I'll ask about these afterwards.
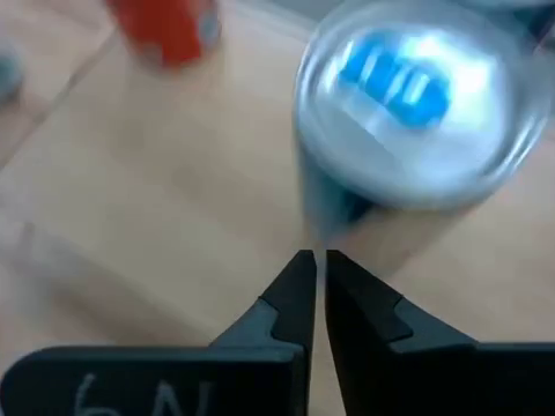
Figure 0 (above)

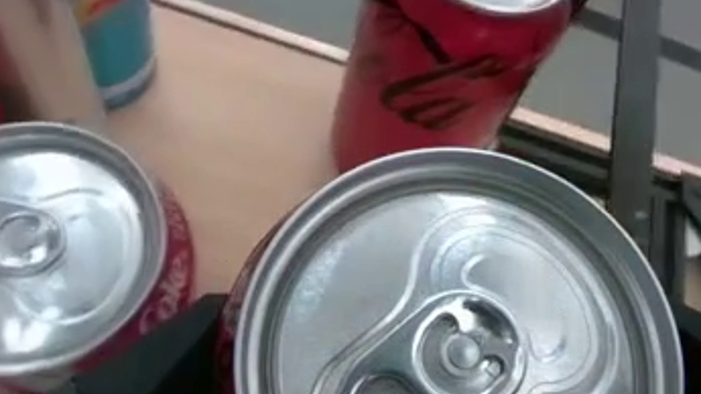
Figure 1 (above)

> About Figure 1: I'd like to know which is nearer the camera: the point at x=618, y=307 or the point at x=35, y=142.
point at x=618, y=307
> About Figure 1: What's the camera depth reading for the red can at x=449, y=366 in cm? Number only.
7.6
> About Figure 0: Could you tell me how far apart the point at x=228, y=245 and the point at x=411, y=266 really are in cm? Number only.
10.1
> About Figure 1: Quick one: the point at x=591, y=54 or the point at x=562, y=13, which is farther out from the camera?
point at x=591, y=54
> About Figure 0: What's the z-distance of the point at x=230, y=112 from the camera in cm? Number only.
24.3
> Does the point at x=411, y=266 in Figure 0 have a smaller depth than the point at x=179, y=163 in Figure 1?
yes
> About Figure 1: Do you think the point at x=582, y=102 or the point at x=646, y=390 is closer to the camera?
point at x=646, y=390
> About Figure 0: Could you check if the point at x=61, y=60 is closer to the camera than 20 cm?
no
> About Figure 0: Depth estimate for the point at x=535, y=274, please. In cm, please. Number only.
19.6
